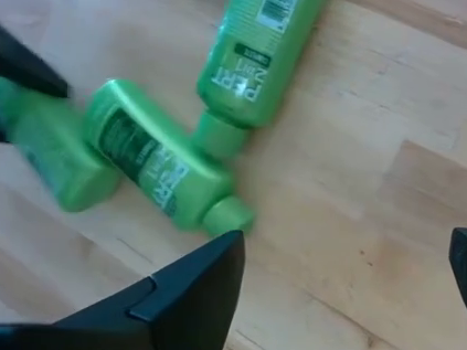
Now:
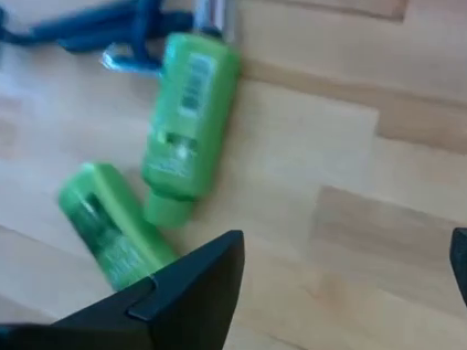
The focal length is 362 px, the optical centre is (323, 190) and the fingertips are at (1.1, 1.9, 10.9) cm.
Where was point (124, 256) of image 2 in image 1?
[170, 170]
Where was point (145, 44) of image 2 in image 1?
out of view
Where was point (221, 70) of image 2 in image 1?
out of view
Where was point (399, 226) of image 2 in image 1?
out of view
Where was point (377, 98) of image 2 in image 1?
out of view
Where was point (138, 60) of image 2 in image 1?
out of view
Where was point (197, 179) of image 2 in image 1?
[261, 105]
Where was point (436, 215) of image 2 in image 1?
out of view
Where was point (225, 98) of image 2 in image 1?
[311, 16]
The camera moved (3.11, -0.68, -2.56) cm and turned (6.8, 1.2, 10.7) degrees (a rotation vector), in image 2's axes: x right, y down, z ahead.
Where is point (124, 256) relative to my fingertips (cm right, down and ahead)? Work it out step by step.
Match in image 1: (170, 170)
Lens distortion: small
Corrected for the turn = (170, 170) rotated by (-6.8, -1.2, -10.7) degrees = (163, 243)
Disparity in x = 163 - 124 = 39 px
Pixels from centre = 163 - 323 = -160 px
Depth = (focal length * move right - pixels from centre * move ahead) / disparity = (362 * 3.11 - (-160) * (-2.56)) / 39 = (1125.82 - 409.6) / 39 = 716.22 / 39 = 18.4 cm
Right of the camera = (x - centre x) * depth / focal length = (124 - 323) * 18.4 / 362 = -10.1 cm
Down from the camera = (y - centre y) * depth / focal length = (256 - 190) * 18.4 / 362 = 3.4 cm
Offset = (right, down, depth) - fingertips = (-10.1, 3.4, 18.4) - (1.1, 1.9, 10.9) = (-11.2, 1.5, 7.5) cm
Between the fingers? no
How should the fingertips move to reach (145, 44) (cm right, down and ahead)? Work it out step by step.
Match in image 1: out of view, so can't triangulate
Estimated depth ~ 20.1 cm
Right of the camera = (x - centre x) * depth / focal length = (145 - 323) * 20.1 / 362 = -9.9 cm
Down from the camera = (y - centre y) * depth / focal length = (44 - 190) * 20.1 / 362 = -8.1 cm
Offset = (right, down, depth) - fingertips = (-9.9, -8.1, 20.1) - (1.1, 1.9, 10.9) = (-11.0, -10.0, 9.2) cm
Between the fingers? no
